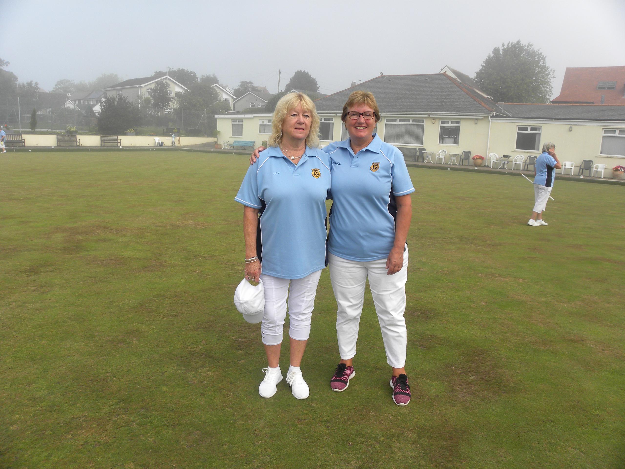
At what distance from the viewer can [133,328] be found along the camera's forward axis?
3.88 metres

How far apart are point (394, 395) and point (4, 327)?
3.20m

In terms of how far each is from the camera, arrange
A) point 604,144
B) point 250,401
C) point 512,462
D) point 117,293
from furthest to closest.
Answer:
point 604,144
point 117,293
point 250,401
point 512,462

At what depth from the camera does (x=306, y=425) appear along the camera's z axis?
8.82 feet

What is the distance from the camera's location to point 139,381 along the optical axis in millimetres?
3090

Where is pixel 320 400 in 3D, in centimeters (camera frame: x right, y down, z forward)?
(5, 107, 296)

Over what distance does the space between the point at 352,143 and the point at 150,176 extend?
13576 millimetres

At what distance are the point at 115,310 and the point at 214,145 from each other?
3868cm

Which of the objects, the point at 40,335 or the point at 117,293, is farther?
the point at 117,293

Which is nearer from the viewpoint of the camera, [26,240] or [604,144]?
[26,240]

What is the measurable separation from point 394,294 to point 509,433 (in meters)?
1.02

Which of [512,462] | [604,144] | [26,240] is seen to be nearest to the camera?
[512,462]

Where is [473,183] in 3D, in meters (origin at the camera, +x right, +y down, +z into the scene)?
(5.96, -1.87, 16.98)

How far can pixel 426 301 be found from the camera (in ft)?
15.6

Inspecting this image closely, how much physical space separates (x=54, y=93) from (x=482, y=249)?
86.0 m

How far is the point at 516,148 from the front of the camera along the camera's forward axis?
993 inches

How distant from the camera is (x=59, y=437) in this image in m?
2.50

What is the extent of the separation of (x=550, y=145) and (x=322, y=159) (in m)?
8.01

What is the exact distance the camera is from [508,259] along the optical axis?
255 inches

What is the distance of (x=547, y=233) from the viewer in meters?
8.30

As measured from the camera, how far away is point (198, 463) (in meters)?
2.36

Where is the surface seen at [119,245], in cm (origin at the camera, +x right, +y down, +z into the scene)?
(-273, 15, 650)

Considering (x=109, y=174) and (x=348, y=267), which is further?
(x=109, y=174)
